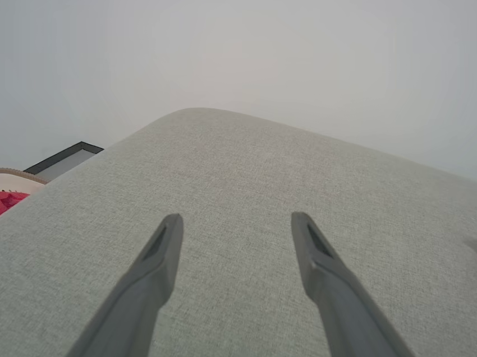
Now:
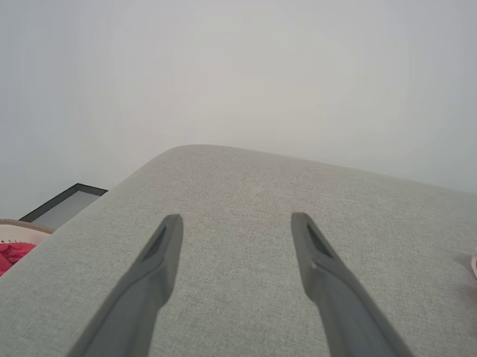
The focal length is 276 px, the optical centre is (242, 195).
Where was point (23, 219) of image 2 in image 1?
[27, 170]
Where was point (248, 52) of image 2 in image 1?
[269, 16]
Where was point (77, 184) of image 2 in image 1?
[81, 142]
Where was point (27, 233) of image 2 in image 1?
[28, 184]
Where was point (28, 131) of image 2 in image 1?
[34, 81]
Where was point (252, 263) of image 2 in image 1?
[258, 224]
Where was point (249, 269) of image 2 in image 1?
[254, 229]
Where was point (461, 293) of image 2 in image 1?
[467, 273]
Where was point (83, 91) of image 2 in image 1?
[93, 44]
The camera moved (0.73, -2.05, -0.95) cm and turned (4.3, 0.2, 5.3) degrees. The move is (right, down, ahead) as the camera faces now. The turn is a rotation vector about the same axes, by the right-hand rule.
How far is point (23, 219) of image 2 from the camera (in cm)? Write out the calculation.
Match in image 1: (27, 170)
Lens distortion: too large to triangulate
Depth by eye ≈ 83.2 cm
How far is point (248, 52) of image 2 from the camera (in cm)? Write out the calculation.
Match in image 1: (269, 16)
Lens distortion: small
Corrected for the turn = (269, 16) rotated by (-4.3, -0.2, -5.3) degrees = (252, 43)
Parallax in y = 43 - 52 = -9 px, too small to triangulate
Depth by eye ≈ 62.6 cm
